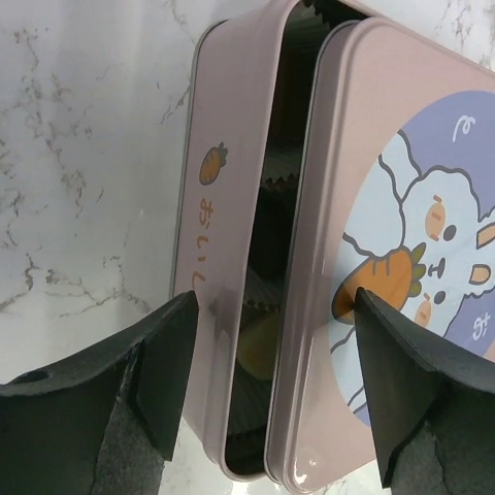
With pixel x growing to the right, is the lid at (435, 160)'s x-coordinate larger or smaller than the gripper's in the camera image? Larger
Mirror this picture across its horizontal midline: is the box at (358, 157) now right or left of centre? Right
